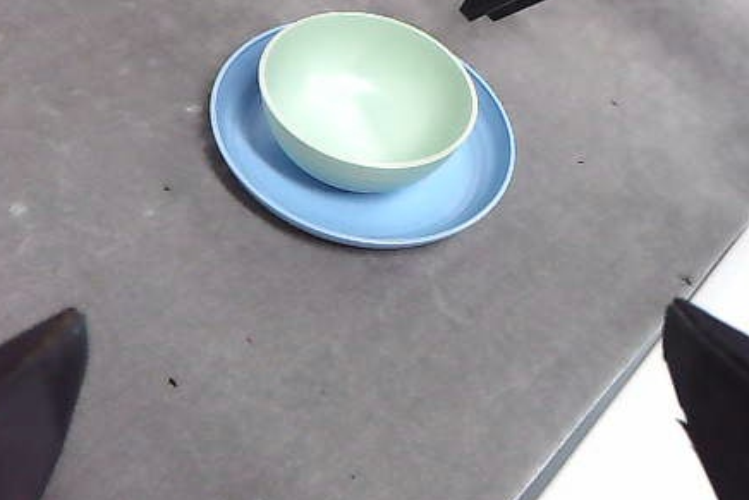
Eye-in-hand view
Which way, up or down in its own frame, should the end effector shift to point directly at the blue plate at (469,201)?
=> down
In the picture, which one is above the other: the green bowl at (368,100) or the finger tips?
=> the green bowl at (368,100)
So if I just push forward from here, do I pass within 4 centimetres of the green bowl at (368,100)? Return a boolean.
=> false
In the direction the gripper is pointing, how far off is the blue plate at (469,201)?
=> 34.3 centimetres
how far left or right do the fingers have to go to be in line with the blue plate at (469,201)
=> right: 5.6 centimetres
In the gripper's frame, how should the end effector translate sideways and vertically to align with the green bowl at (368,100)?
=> left: 0.9 centimetres, down: 9.5 centimetres
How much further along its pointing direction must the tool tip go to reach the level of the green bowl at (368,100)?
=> 41.7 centimetres
